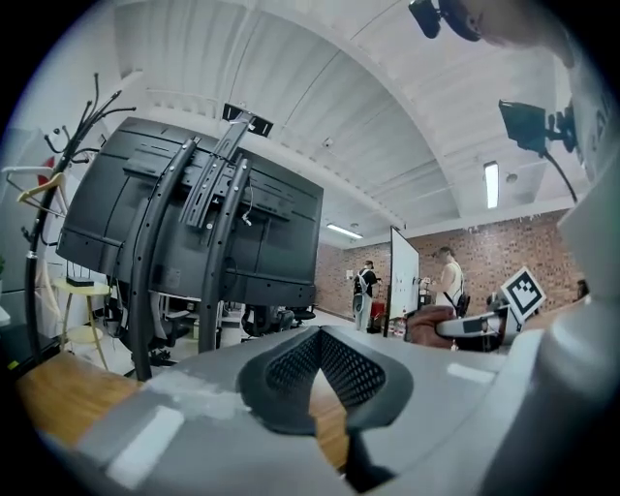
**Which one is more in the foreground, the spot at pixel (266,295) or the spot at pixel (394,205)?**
the spot at pixel (266,295)

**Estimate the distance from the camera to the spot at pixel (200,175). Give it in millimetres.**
390 millimeters

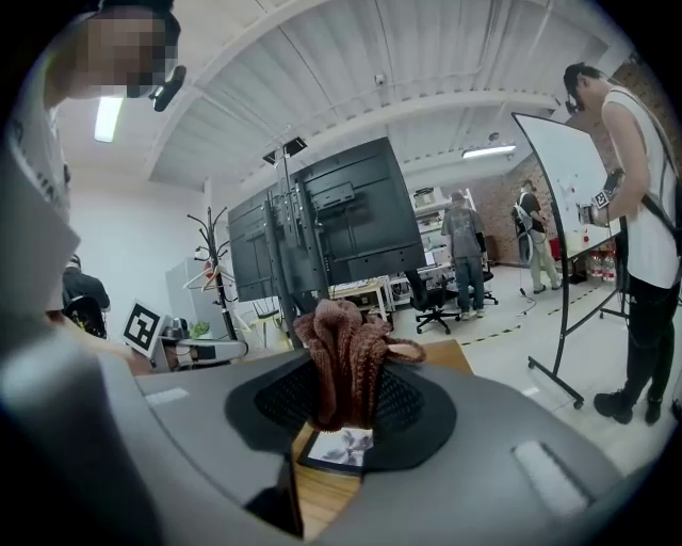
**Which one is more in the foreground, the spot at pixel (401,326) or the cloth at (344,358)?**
the cloth at (344,358)

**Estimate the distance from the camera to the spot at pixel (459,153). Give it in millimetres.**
2413 millimeters

